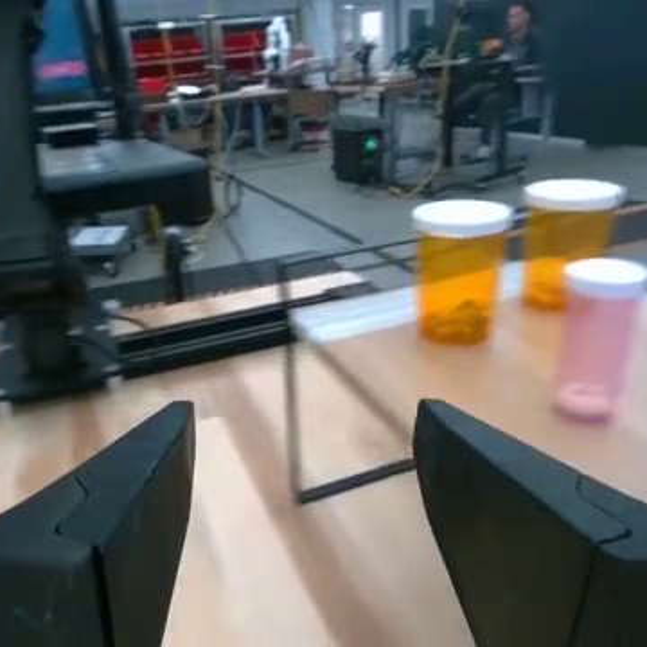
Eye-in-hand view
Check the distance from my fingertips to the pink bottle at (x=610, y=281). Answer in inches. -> about 6.3 in
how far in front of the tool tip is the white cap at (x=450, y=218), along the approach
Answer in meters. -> about 0.188 m
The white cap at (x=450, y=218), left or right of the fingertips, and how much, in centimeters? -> right by 8.5 cm
